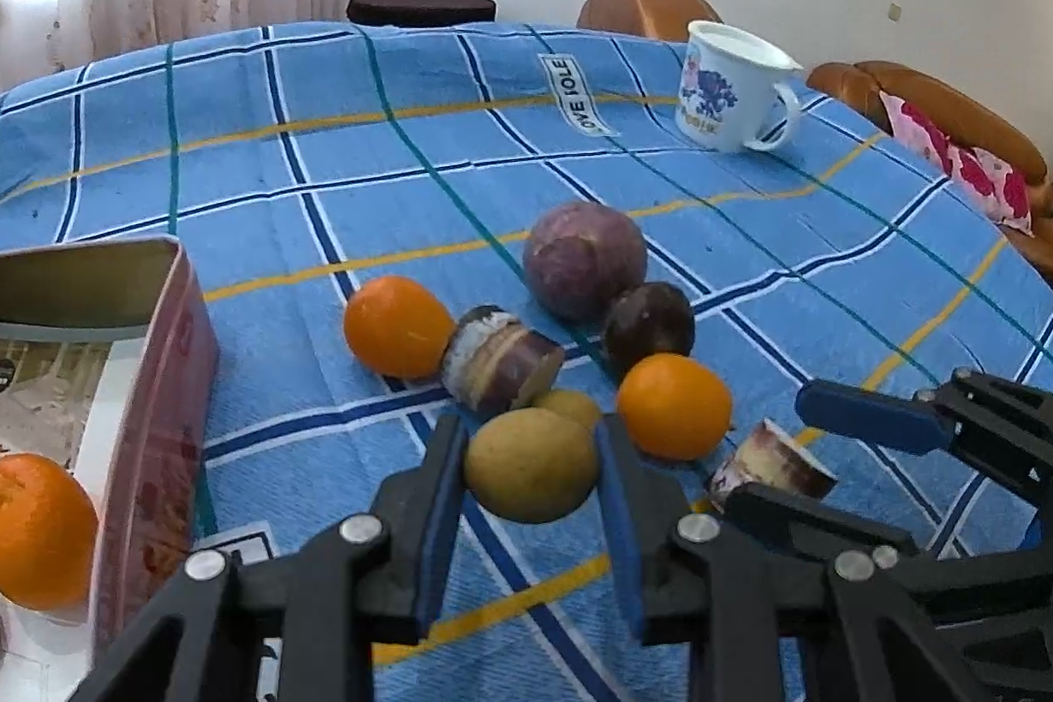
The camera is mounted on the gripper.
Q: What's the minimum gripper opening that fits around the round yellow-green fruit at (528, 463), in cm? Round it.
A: 3
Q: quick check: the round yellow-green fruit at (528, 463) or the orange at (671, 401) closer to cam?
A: round yellow-green fruit
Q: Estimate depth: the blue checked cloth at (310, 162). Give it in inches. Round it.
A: 12
